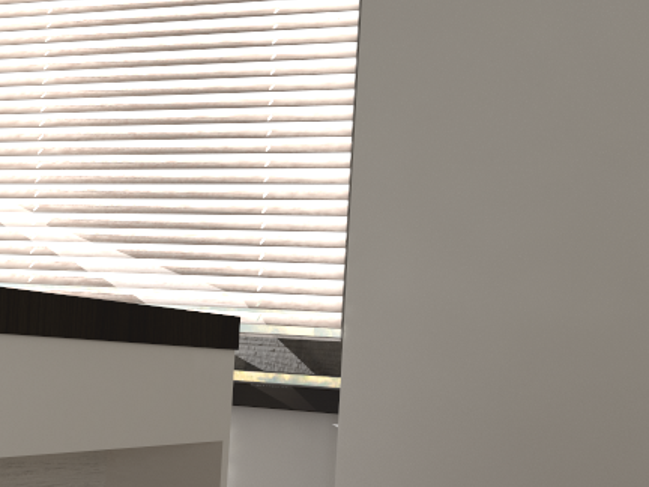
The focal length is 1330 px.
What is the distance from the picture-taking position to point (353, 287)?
8.48 feet

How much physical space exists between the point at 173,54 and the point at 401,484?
10429mm

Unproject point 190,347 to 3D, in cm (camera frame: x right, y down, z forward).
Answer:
(-20, 15, 195)

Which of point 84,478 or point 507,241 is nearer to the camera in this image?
point 84,478

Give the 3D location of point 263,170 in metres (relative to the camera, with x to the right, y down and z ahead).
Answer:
(-0.60, -0.71, 12.99)

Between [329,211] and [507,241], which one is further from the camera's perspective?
[329,211]

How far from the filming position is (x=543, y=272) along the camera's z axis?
96.8 inches

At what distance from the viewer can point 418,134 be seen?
257 centimetres

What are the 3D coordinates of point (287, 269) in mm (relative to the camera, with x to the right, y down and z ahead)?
(-83, 59, 2977)

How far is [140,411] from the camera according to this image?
1.81 metres

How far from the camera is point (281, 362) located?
2.91m

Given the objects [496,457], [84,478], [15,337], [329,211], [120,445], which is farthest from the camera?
[329,211]

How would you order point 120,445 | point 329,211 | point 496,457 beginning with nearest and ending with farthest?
point 120,445 < point 496,457 < point 329,211

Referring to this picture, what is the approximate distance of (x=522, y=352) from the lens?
2.46m

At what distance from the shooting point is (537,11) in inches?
98.9

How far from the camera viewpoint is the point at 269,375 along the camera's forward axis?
1291 centimetres

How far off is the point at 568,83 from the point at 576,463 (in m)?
0.68

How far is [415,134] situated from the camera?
8.43 feet

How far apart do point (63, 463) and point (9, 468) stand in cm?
15

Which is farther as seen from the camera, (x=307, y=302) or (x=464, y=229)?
(x=307, y=302)

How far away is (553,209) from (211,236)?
896 millimetres

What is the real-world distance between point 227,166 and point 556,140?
853mm

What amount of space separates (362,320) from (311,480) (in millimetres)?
365
